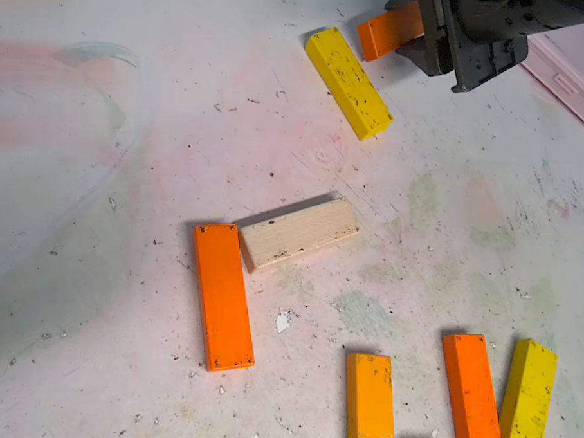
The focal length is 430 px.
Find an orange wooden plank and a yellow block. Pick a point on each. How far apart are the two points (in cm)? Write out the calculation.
Orange wooden plank: pixel (218, 256), depth ≈ 28.1 cm
Yellow block: pixel (330, 53), depth ≈ 35.0 cm
Difference in the image plane ≈ 17.5 cm
Depth difference = 35.0 − 28.1 = 6.9 cm
Distance = √(difference in the image plane² + depth difference²) = √(17.5² + 6.9²) = 18.8 cm
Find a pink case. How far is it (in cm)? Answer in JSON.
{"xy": [578, 63], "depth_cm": 42.4}
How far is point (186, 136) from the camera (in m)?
0.309
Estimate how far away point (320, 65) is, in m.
0.354
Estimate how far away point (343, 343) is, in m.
0.308
